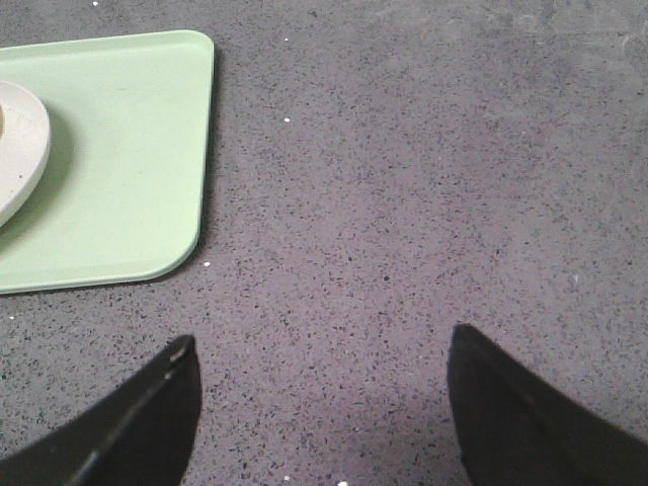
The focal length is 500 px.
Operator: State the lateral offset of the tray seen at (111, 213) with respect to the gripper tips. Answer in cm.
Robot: 15.4 cm left
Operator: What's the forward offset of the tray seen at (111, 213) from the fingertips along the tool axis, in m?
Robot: 0.240 m
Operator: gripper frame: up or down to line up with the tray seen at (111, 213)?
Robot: down
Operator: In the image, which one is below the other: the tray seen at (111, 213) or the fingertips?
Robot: the fingertips
